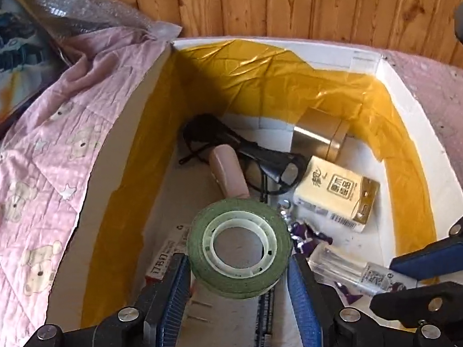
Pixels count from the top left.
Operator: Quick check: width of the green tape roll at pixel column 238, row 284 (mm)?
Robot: Approximately 46 mm.
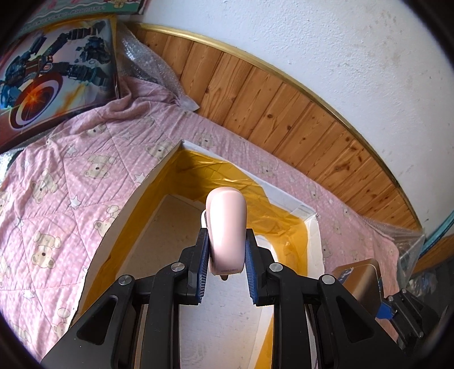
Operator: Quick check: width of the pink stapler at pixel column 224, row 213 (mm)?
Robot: Approximately 23 mm.
